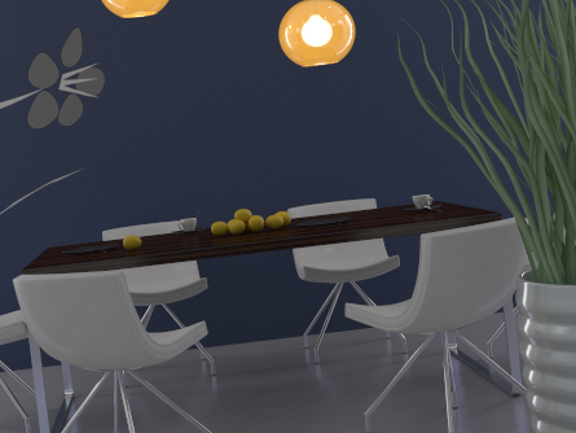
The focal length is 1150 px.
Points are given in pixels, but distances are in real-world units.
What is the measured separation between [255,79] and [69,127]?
3.80 ft

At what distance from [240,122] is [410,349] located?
170 cm

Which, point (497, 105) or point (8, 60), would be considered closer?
point (497, 105)

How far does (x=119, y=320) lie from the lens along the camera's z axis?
413 centimetres

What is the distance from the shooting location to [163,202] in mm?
6885

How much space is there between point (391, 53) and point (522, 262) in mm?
2770

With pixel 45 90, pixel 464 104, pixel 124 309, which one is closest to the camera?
pixel 464 104

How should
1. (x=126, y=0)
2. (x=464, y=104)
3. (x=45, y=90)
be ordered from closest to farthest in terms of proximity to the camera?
1. (x=464, y=104)
2. (x=126, y=0)
3. (x=45, y=90)

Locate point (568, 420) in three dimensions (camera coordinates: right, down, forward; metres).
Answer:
(0.17, 0.13, 0.73)

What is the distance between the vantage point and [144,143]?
6854 mm

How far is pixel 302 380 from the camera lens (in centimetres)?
577

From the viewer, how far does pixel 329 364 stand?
20.0ft

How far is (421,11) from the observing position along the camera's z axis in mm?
6983

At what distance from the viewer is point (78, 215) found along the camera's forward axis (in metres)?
6.83

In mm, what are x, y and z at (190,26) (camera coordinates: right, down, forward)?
(-582, -1141, 6842)

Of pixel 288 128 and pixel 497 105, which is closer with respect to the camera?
pixel 497 105

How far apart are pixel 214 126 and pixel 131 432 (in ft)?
9.72

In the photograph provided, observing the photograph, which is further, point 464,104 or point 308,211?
point 308,211

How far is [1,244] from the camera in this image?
6.80m

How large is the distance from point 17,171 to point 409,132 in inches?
93.5

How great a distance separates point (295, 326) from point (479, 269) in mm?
2854

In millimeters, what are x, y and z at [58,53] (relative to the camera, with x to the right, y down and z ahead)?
(-1373, -975, 6767)

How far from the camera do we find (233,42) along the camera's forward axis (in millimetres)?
6874
